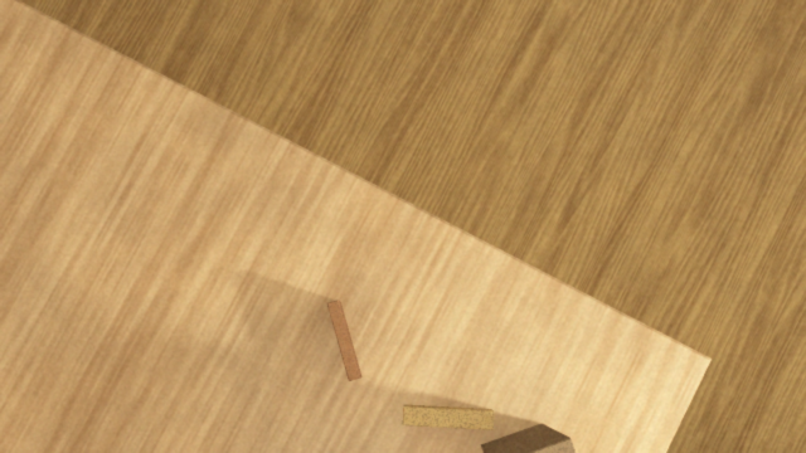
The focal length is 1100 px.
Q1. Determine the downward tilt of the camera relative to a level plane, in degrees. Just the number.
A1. 84

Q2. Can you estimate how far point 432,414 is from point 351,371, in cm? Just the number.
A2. 6.2

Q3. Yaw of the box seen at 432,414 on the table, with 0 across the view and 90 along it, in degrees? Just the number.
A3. 3

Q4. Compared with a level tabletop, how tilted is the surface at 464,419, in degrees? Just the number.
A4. 0

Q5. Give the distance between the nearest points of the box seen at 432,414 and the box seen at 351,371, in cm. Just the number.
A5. 3.5

